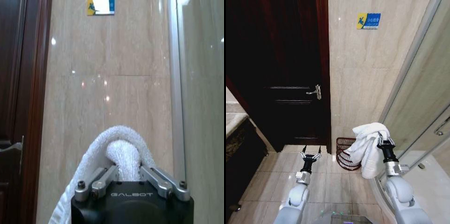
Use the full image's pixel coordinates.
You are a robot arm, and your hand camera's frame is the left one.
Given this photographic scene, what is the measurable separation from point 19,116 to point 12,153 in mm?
127

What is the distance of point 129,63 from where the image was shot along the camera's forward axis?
621 mm

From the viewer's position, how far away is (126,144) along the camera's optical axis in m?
0.189

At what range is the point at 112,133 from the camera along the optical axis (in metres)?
0.201

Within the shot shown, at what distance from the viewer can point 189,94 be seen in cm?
53.1

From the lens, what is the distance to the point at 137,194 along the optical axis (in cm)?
12.6

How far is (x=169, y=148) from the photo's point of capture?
0.559m

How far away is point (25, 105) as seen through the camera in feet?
2.383

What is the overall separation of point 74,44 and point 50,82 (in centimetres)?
15.8

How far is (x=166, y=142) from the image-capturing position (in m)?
0.563

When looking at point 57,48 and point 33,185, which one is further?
point 57,48

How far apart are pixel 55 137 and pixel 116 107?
25.1 centimetres

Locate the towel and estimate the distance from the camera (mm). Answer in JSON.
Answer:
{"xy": [119, 156], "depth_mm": 181}

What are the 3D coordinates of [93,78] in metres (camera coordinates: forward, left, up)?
(0.621, 0.074, 0.102)

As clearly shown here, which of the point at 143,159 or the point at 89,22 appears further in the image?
the point at 89,22

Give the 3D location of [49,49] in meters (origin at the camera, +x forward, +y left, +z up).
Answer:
(0.653, 0.262, 0.199)

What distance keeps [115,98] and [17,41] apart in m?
0.550

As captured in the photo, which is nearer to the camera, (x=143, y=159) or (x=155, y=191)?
(x=155, y=191)
